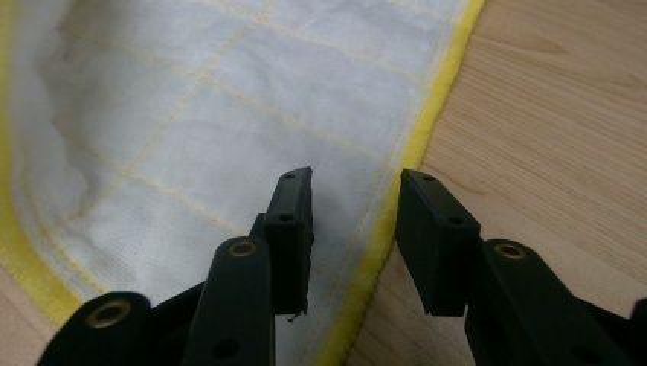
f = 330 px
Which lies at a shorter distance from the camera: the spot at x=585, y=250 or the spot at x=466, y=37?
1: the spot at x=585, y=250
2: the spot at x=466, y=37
1: the spot at x=585, y=250
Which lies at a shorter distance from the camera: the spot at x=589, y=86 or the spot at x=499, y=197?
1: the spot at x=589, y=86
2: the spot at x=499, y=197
2: the spot at x=499, y=197
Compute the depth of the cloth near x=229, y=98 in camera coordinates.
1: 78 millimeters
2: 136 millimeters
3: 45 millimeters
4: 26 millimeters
2: 136 millimeters
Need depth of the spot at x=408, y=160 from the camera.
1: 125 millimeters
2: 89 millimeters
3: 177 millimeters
1: 125 millimeters
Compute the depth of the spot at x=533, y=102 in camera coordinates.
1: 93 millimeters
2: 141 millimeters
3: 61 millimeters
2: 141 millimeters
